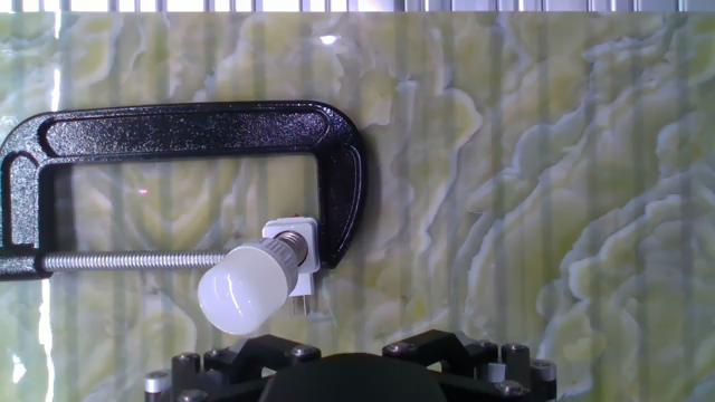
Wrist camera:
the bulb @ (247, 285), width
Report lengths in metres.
0.047m

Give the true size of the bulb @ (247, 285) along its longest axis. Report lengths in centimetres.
6.8cm

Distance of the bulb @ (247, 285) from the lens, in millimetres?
309mm

